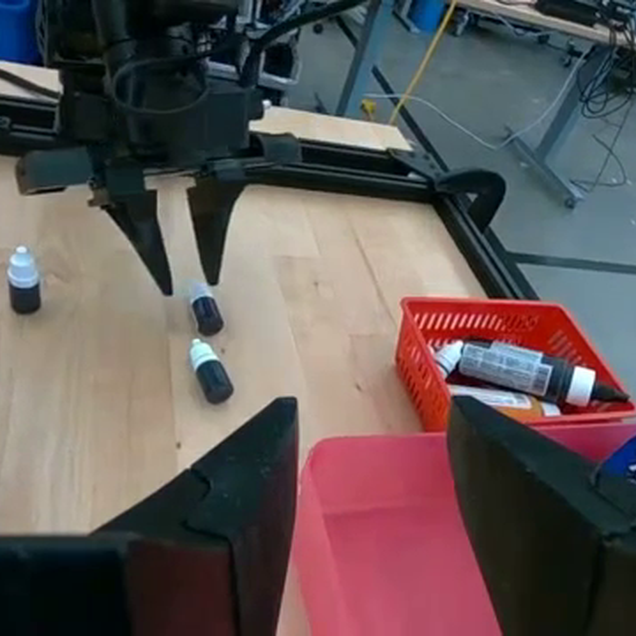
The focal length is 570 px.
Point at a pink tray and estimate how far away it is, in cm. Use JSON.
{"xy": [389, 576], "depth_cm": 32.1}
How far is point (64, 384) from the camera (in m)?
0.352
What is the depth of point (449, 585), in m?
0.327
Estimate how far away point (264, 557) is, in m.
0.073
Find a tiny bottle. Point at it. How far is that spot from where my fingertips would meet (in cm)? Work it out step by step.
Where the fingertips would meet: at (370, 418), depth ~ 10.9 cm
Tiny bottle: at (23, 281), depth ~ 36.5 cm
Forward = object depth - fingertip depth = 36.5 - 10.9 = 25.6 cm
Right of the fingertips ~ -19.8 cm
Down from the fingertips ~ -4.4 cm
Distance = sqrt(forward**2 + right**2 + down**2) = sqrt(25.6**2 + (-19.8)**2 + (-4.4)**2) = 32.7 cm
